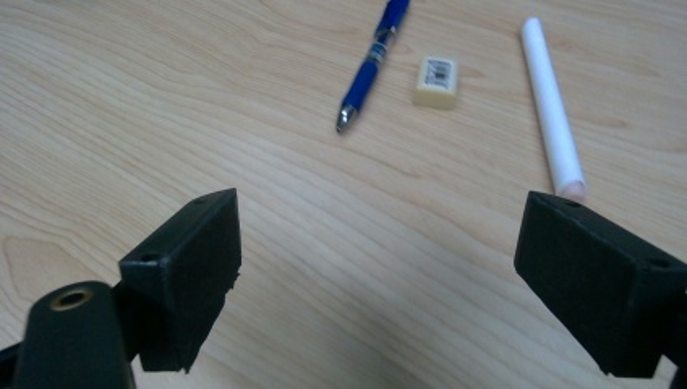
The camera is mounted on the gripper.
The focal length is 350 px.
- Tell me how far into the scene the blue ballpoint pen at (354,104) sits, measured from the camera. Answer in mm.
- 195 mm
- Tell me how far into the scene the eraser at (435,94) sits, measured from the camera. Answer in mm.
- 198 mm
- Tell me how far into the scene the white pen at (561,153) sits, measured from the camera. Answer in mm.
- 174 mm
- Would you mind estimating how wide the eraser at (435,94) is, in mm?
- 21 mm
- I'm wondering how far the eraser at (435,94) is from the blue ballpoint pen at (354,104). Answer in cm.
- 4.6 cm
